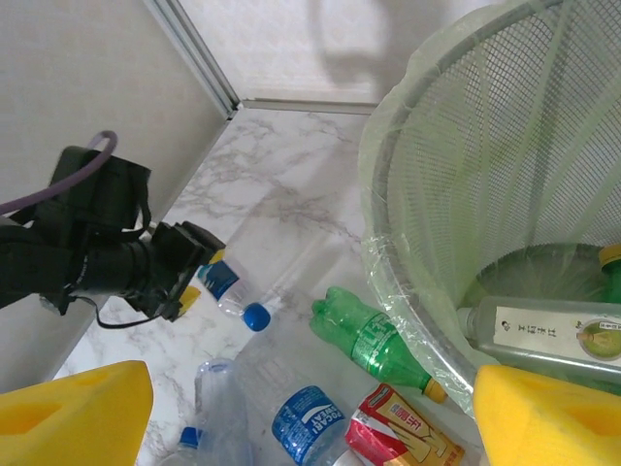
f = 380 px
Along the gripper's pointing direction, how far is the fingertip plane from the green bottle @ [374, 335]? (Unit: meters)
Still 0.233 m.
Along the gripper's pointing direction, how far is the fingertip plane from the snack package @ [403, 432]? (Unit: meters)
Still 0.156 m.
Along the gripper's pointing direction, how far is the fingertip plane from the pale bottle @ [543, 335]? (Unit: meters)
Still 0.177 m.
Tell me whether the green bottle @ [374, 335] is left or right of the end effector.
right
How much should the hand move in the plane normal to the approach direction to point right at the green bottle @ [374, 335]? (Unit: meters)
It's 0.060 m right and 0.174 m down in the gripper's frame.
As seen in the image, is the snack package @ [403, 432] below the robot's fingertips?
Yes.
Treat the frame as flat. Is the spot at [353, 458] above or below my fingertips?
In the frame, the spot at [353, 458] is below the fingertips.
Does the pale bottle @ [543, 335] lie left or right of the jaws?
Right, no doubt.
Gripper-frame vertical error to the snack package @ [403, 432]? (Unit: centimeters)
You'd move 21.6 cm down.
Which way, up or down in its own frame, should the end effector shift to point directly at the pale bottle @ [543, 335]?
To aim directly at the pale bottle @ [543, 335], the end effector must shift, in its own frame, down.
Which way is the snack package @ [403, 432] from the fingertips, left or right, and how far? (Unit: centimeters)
Approximately 7.7 cm right.
